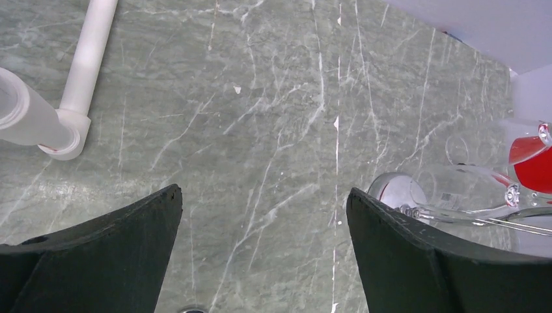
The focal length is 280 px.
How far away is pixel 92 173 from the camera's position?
0.310 m

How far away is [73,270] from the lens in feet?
0.227

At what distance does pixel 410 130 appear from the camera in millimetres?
558

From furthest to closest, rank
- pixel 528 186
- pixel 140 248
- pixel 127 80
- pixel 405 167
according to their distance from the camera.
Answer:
pixel 405 167 → pixel 528 186 → pixel 127 80 → pixel 140 248

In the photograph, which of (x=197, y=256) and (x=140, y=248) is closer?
(x=140, y=248)

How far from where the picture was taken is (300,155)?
43.5 cm

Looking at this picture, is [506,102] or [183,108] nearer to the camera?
[183,108]

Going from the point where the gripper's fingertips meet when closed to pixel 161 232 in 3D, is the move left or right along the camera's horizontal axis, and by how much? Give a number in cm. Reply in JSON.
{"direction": "left", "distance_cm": 4.4}

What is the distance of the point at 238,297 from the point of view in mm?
364

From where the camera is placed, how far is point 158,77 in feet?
1.166

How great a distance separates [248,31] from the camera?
0.423 metres

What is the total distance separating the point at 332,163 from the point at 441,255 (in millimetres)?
399

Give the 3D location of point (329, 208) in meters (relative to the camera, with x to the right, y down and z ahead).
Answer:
(0.085, 0.079, 0.445)

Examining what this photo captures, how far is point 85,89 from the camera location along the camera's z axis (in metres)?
0.297

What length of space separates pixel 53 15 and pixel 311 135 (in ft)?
1.175

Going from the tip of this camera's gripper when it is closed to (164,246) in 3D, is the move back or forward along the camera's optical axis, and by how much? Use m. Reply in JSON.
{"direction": "back", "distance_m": 0.024}

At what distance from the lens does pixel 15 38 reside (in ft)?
0.968

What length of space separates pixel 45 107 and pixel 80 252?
162 millimetres

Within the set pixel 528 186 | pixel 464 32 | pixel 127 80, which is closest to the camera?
pixel 127 80

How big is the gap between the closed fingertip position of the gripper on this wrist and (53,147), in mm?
211

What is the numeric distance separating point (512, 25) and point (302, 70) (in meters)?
0.538

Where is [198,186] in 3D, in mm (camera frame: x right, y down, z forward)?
(-99, 36, 360)

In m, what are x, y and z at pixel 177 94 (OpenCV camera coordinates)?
(-0.127, -0.083, 0.363)

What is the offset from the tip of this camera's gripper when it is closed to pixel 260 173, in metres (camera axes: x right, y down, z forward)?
(-0.016, 0.005, 0.251)

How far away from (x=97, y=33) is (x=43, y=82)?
0.254 ft

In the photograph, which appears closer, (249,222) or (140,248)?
(140,248)

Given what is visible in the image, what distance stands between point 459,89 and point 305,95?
442 mm
